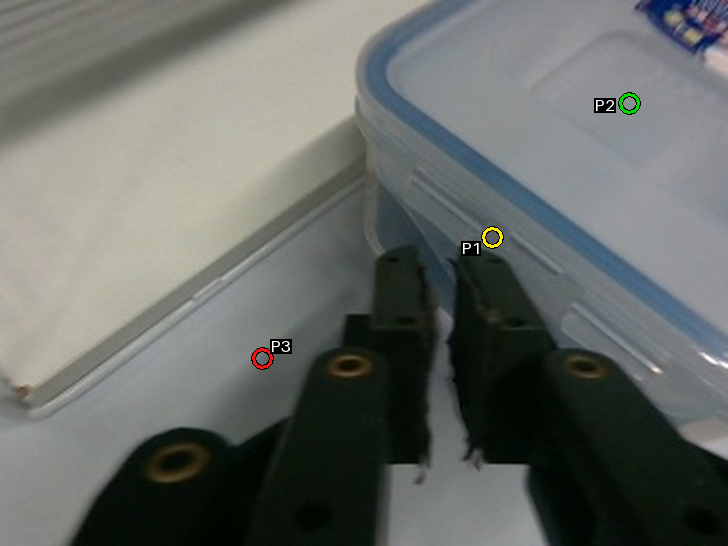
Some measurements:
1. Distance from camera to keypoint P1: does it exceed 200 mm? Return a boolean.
false
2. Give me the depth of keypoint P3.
146 mm
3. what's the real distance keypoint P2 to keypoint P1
52 mm
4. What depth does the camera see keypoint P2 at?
110 mm
